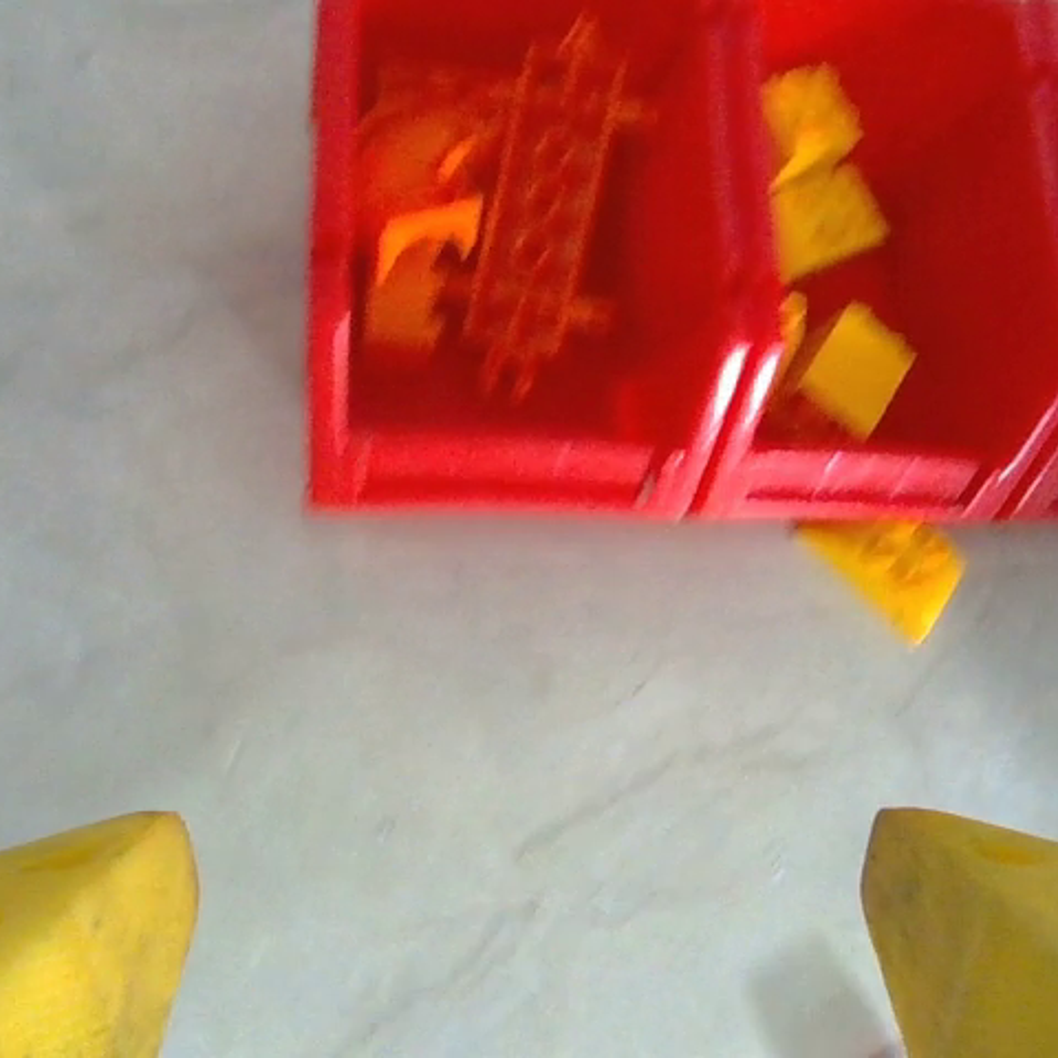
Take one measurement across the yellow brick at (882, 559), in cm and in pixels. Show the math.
Real size ≈ 3.3 cm
Opposite edges: (854, 589), (918, 523)
Size in pixels = √((918 − 854)² + (589 − 523)²) = 92 px
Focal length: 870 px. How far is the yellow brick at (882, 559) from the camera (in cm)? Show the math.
Depth = focal length × real size ÷ size in pixels = 870 × 3.3 ÷ 92 = 31.2 cm
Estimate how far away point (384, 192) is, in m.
0.257
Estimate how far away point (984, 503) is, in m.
0.304
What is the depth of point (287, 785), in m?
0.262
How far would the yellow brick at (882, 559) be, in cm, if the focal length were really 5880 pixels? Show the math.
Depth = focal length × real size ÷ size in pixels = 5880 × 3.3 ÷ 92 = 210.9 cm
